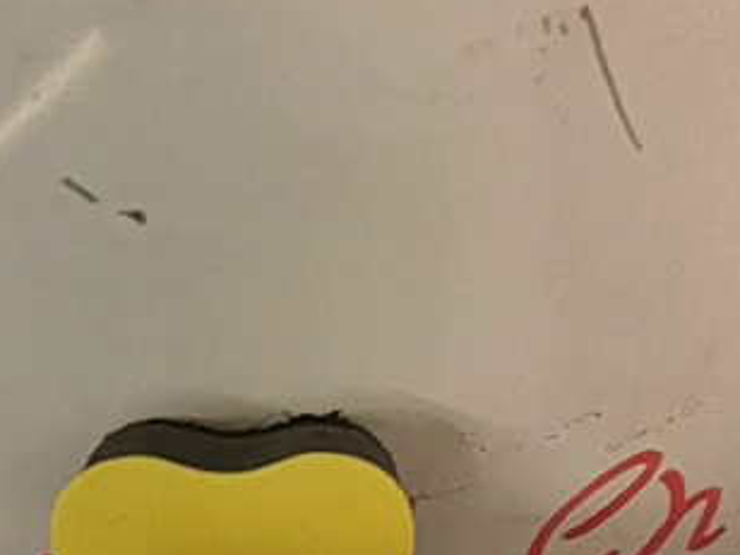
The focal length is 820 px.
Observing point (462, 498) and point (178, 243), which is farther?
point (462, 498)

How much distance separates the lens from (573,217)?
9.1 cm

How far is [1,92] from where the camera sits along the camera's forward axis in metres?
0.076

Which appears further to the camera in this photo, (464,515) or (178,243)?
(464,515)

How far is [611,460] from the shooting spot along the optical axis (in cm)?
10.8

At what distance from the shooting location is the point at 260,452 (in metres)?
0.086

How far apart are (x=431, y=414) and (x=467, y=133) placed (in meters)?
0.035

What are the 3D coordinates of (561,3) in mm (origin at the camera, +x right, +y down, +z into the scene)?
(20, -28, 80)

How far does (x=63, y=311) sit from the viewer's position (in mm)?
87

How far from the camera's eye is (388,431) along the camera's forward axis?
3.93 inches

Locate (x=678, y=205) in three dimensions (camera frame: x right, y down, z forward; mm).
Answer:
(37, -8, 93)

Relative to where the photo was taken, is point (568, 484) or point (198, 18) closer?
point (198, 18)

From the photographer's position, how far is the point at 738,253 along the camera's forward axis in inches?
3.82

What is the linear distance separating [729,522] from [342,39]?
3.79 inches

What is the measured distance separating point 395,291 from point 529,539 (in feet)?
0.152

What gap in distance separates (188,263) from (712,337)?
67mm

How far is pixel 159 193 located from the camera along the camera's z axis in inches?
3.27

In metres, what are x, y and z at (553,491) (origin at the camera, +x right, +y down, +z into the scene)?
(0.026, 0.029, 0.109)

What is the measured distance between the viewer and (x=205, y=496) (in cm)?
8.1

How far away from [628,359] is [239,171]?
5.4 cm

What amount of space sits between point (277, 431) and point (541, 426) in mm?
34
